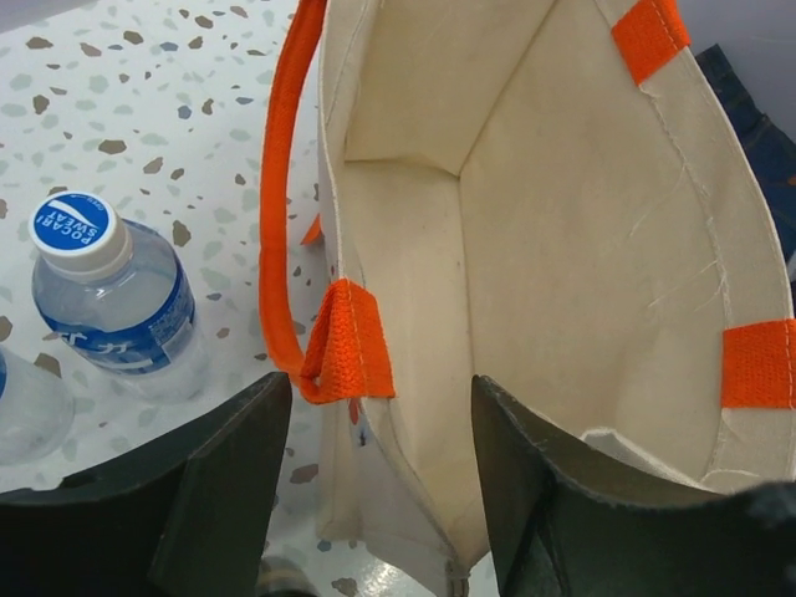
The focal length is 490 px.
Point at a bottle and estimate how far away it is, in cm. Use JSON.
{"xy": [112, 291], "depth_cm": 20.4}
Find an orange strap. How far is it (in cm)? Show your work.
Location: (651, 34)
Endpoints: (620, 51), (681, 22)
Apparent size = sqrt((681 - 620)^2 + (51 - 22)^2) = 68 px
Real size ≈ 3.5 cm
Distance = focal length * real size / apparent size = 490 * 3.5 / 68 = 25.2 cm
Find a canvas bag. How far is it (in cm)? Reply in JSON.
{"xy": [545, 218], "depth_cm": 34.5}
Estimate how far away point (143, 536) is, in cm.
6.2
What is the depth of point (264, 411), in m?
0.118
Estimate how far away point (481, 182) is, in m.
0.436
